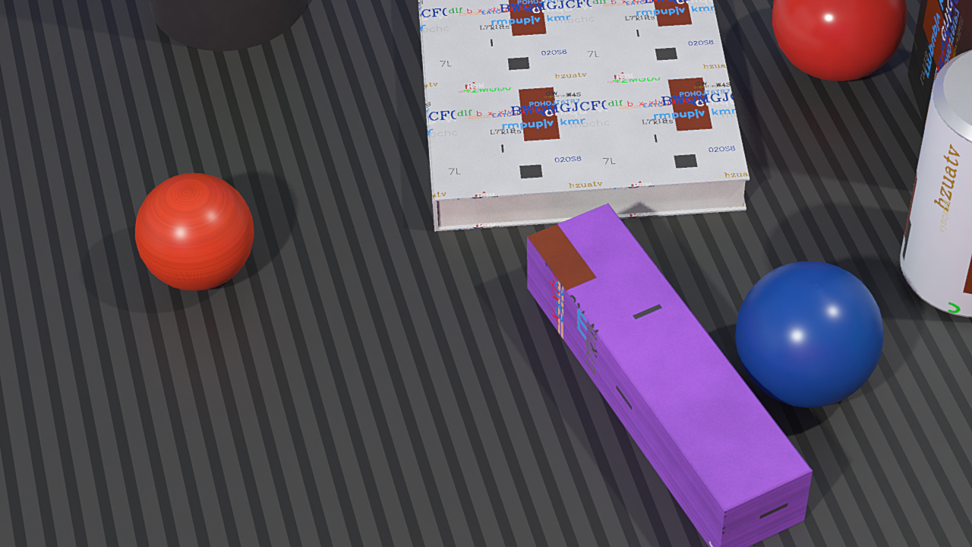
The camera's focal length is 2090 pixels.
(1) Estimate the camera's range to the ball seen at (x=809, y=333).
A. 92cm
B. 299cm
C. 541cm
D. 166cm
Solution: A
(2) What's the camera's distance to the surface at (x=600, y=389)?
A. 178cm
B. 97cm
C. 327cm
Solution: B
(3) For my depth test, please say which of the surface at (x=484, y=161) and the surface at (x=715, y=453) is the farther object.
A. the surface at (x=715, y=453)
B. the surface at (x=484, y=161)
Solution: B
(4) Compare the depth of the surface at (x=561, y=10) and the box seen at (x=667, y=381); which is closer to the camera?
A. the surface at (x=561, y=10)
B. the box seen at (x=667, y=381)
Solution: B
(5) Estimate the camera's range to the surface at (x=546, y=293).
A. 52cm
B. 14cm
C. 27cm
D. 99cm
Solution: D
